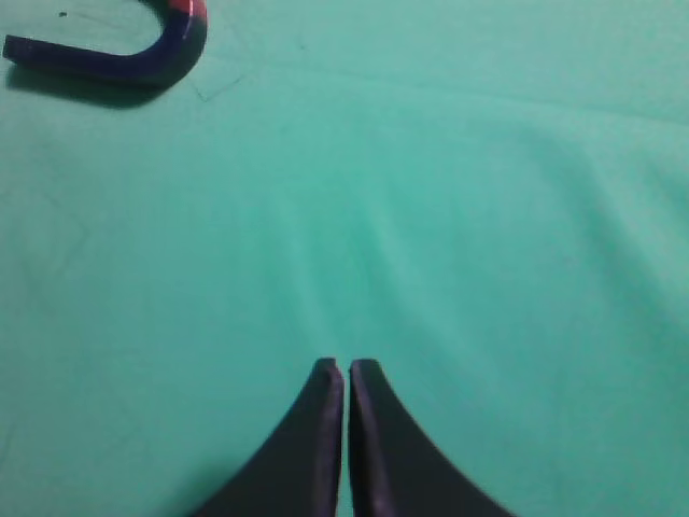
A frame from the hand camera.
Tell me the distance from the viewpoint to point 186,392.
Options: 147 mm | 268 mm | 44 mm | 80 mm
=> 268 mm
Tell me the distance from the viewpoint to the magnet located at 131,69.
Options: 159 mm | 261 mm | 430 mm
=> 261 mm
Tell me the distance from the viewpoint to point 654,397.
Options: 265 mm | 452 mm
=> 265 mm
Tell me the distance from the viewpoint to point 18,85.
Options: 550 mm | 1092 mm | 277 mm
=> 277 mm
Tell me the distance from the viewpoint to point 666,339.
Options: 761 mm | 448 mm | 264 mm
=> 264 mm
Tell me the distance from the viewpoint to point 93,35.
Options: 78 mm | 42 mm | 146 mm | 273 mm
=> 273 mm
